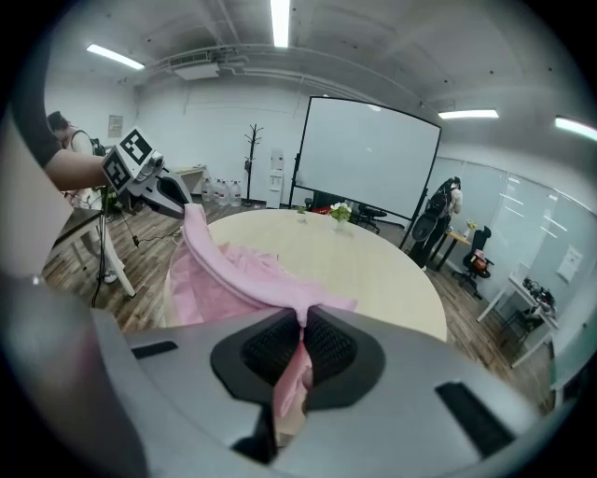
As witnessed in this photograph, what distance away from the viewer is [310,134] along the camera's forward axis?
44.11 inches

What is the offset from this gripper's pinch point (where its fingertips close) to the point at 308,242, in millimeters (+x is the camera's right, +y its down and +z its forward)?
(27, -26, 479)

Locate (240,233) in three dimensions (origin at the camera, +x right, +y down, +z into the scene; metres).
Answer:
(-0.257, -0.008, 0.540)

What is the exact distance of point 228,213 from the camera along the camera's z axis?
2.478 meters

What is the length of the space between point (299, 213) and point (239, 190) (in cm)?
266.9

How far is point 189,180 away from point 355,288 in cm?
404.0

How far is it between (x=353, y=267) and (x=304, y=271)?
7.26 inches

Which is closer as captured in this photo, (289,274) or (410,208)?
(289,274)

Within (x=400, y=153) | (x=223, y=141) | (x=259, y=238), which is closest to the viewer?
(x=259, y=238)

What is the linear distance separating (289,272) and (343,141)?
1.192m

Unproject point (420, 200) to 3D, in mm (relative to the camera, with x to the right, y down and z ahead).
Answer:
(1026, -313, 1011)

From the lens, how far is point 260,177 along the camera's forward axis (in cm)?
294.2

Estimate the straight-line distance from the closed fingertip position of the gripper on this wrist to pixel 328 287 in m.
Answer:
0.294

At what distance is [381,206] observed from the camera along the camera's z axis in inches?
45.84

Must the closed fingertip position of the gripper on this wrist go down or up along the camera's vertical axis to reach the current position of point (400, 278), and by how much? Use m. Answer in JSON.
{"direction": "down", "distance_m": 0.110}

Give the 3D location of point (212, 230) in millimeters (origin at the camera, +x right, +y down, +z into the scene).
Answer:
(-378, -23, 522)

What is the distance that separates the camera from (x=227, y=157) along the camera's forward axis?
2655 mm

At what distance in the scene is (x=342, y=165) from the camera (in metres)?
1.143

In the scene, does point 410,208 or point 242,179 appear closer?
point 410,208

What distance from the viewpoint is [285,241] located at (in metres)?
0.556

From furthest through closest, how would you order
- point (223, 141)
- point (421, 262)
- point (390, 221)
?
point (390, 221) → point (223, 141) → point (421, 262)

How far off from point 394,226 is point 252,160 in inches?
168.52

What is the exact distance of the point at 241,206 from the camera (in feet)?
9.526

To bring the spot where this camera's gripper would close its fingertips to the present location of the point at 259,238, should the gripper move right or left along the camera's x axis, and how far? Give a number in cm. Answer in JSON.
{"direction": "left", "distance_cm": 16.5}

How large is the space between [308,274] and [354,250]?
0.935 ft

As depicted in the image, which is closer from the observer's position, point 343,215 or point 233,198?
point 343,215

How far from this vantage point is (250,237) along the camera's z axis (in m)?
0.528
